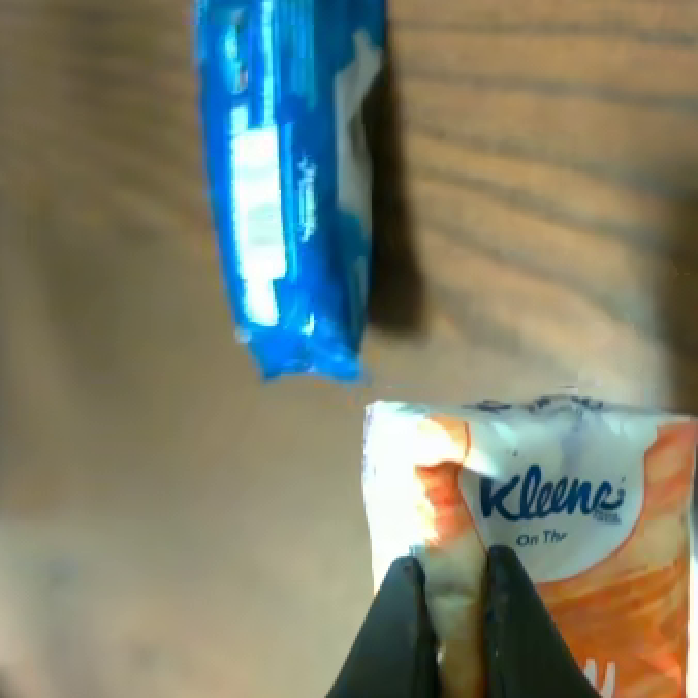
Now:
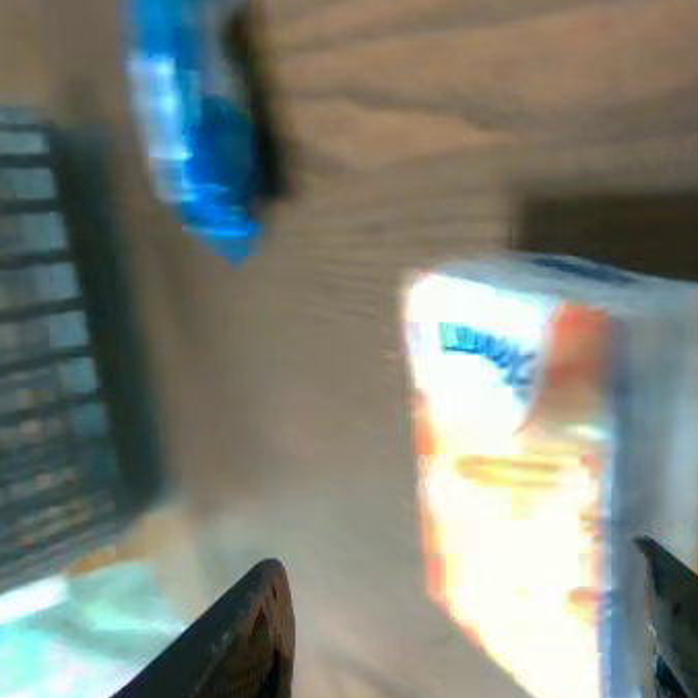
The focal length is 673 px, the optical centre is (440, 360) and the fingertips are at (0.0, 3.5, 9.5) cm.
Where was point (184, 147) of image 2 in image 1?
[285, 260]
